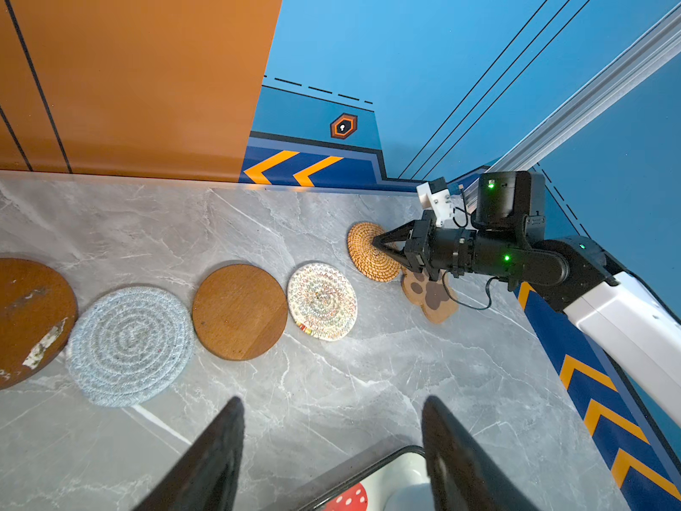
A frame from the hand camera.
(1) Where along the depth axis is the surface at (272,440), counting from the camera?
Solution: approximately 304 millimetres
(2) Can you tell how much farther the camera is from the surface at (341,54) than from the surface at (464,464)?
Solution: approximately 267 millimetres
(3) Range to the surface at (153,447)?
Solution: approximately 259 millimetres
(4) I need the depth offset of the surface at (588,200) relative to the surface at (86,128), please.
Solution: approximately 267 millimetres
(5) What's the camera's distance to the surface at (293,378)?
Solution: approximately 341 millimetres
(6) Please give distance of the surface at (464,464) from the surface at (153,447).
Solution: approximately 299 millimetres
(7) Find the distance between the surface at (588,200) and the surface at (341,54).
Solution: approximately 560 millimetres
